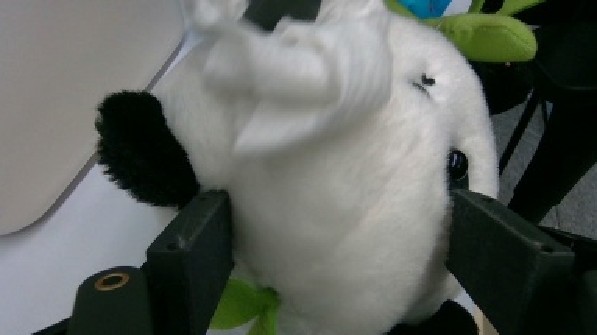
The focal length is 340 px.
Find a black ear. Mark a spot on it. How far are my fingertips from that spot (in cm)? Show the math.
Where the fingertips would meet: pixel (339, 209), depth ≈ 11.4 cm
Black ear: pixel (144, 159), depth ≈ 8.6 cm
Ahead = object depth - fingertip depth = 8.6 - 11.4 = -2.8 cm
Right of the fingertips ≈ -5.2 cm
Down from the fingertips ≈ -1.4 cm
Straight-line distance = √(ahead² + right² + down²) = √((-2.8)² + (-5.2)² + (-1.4)²) = 6.1 cm
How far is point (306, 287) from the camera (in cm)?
8.9
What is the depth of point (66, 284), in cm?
20.6
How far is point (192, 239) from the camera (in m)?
0.07
